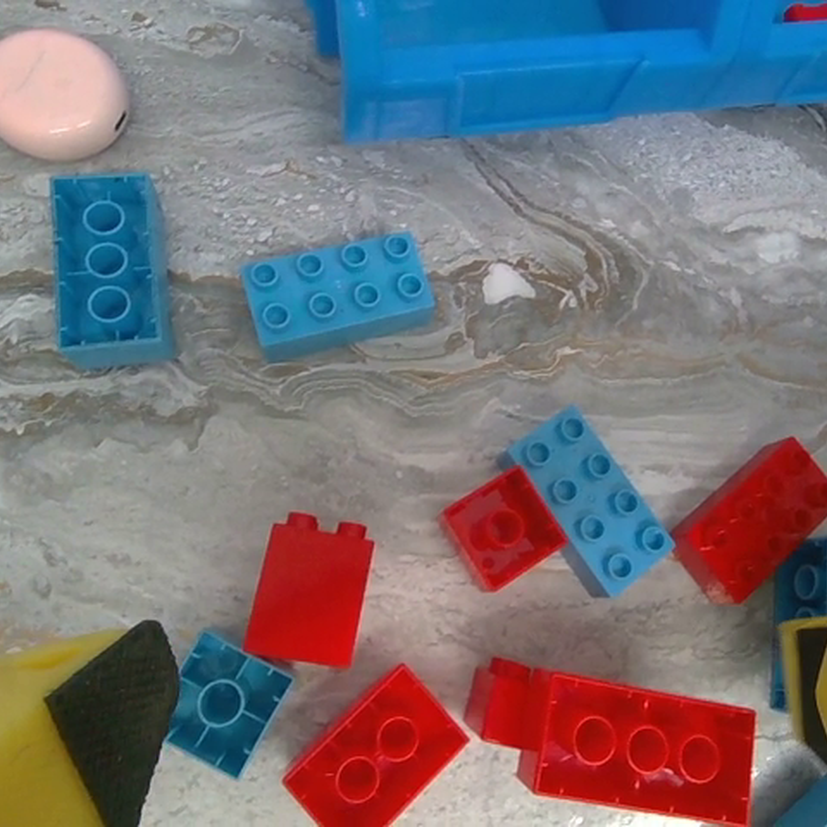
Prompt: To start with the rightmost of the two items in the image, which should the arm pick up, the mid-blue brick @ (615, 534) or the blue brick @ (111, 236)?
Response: The mid-blue brick

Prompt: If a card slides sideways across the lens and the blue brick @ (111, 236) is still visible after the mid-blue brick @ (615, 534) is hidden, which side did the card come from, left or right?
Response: Right

